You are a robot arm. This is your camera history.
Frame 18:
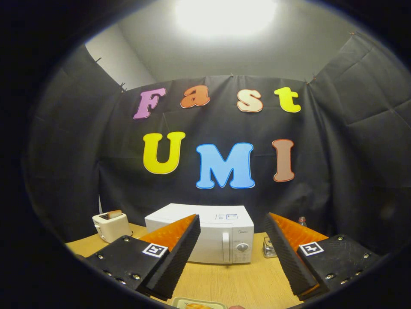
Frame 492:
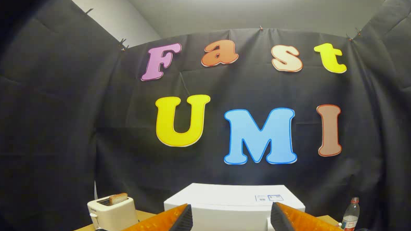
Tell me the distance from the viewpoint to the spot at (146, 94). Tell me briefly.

Roughly 1003 millimetres from the viewpoint.

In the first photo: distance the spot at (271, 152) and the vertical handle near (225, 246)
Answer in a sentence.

The distance is about 636 millimetres.

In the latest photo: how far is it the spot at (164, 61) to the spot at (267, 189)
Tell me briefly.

About 1030 millimetres, straight-line.

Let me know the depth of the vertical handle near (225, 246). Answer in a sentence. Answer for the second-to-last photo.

The vertical handle near (225, 246) sits about 366 millimetres away.

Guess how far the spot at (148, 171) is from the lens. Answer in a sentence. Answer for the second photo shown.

The camera is 833 millimetres from the spot at (148, 171).

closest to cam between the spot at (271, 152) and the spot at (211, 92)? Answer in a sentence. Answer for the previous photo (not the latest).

The spot at (271, 152) is in front.

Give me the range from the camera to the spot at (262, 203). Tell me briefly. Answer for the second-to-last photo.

Around 711 millimetres.

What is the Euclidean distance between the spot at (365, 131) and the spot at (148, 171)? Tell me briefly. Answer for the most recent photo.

Close to 1186 millimetres.

